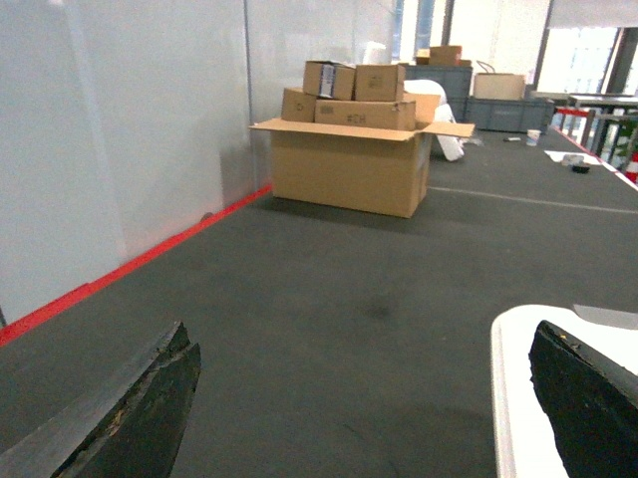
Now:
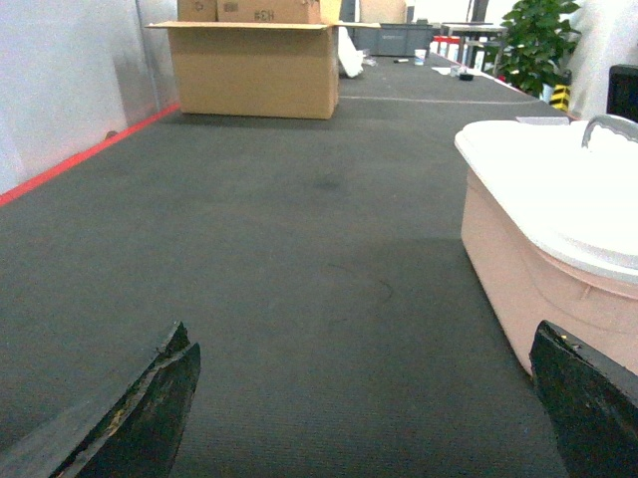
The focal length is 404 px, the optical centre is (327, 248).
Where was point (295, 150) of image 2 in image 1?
[362, 257]
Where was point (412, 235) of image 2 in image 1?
[445, 401]
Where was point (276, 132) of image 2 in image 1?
[351, 231]
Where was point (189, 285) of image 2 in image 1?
[207, 423]
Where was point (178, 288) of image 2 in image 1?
[197, 424]
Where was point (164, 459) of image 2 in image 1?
on the gripper
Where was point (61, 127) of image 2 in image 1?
[163, 216]
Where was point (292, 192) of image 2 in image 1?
[341, 315]
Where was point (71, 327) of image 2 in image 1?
hidden
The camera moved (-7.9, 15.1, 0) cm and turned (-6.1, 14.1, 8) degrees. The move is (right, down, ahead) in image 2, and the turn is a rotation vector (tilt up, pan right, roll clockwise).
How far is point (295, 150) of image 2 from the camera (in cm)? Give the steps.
In image 1: (362, 257)
Lens distortion: small
With the camera's turn undone = (362, 257) rotated by (6.1, -14.1, -8) degrees = (260, 216)
Shift in y = 216 − 150 = 66 px
Pixels from centre = 216 − 248 = -32 px
Depth = (focal length × move down − pixels from centre × move ahead) ÷ shift = (404 × 15.1 − (-32) × 0) ÷ 66 = (6100.4 − 0) ÷ 66 = 6100.4 ÷ 66 = 92.4 cm
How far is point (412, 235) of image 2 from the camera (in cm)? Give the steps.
In image 1: (445, 401)
Lens distortion: small
With the camera's turn undone = (445, 401) rotated by (6.1, -14.1, -8) degrees = (356, 338)
Shift in y = 338 − 235 = 103 px
Pixels from centre = 338 − 248 = 90 px
Depth = (focal length × move down − pixels from centre × move ahead) ÷ shift = (404 × 15.1 − 90 × 0) ÷ 103 = (6100.4 − 0) ÷ 103 = 6100.4 ÷ 103 = 59.2 cm
